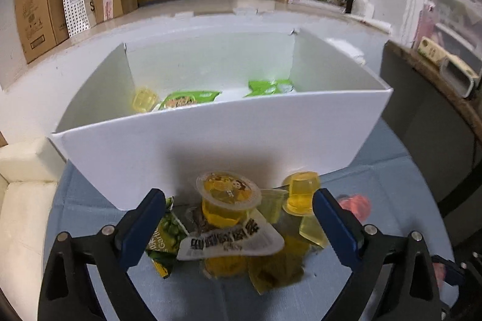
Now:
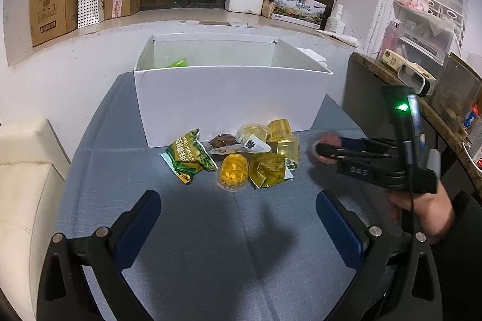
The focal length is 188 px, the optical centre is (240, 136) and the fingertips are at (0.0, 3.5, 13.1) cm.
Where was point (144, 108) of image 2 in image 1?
[89, 174]
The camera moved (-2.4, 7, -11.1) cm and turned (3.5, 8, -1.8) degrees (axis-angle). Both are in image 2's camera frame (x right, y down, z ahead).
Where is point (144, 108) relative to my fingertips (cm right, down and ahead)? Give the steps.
In image 1: (89, 174)
Lens distortion: too large to triangulate
Depth: about 20.8 cm
Right of the camera: about -11.7 cm
Down from the camera: about -3.4 cm
Offset = (right, down, depth) - fingertips = (-11.7, -3.4, 20.8) - (0.0, 3.5, 13.1) = (-11.7, -6.9, 7.7) cm
Between the fingers? no
